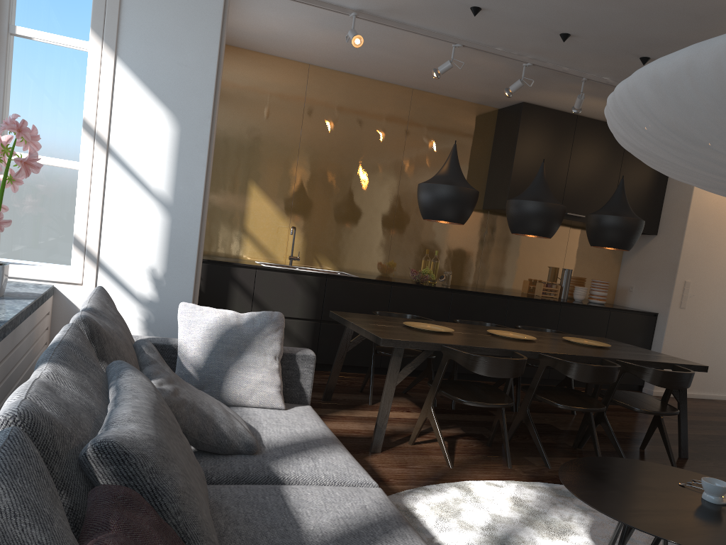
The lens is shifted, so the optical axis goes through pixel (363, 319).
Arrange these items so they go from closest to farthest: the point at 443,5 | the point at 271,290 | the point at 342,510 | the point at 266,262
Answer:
the point at 342,510, the point at 443,5, the point at 271,290, the point at 266,262

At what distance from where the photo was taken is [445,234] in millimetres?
6648

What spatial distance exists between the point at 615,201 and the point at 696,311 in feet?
9.72

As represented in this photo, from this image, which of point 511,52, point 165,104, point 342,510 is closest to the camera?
point 342,510

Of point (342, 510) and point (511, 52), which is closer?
point (342, 510)

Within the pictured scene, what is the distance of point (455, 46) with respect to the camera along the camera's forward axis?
4710 millimetres

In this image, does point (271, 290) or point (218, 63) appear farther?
point (271, 290)

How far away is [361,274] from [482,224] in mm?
1542

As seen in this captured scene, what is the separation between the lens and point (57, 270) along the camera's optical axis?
2913mm

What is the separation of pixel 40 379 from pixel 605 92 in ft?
18.1

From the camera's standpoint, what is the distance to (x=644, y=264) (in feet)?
23.3

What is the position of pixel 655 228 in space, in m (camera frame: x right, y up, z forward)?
(3.23, 1.01, 6.94)

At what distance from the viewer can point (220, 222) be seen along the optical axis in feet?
19.3

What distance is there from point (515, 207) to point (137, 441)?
12.0 ft

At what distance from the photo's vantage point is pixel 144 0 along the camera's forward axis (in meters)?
2.86

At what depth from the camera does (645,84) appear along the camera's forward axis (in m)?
1.29

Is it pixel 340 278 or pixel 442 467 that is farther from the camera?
pixel 340 278

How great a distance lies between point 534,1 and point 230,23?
2472 millimetres

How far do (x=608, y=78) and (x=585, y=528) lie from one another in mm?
3754

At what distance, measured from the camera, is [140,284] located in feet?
9.99

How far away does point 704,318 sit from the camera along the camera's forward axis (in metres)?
6.89

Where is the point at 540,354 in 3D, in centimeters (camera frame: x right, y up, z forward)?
(112, -22, 394)

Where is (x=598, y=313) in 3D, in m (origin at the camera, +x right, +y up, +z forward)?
(2.47, 0.07, 6.59)
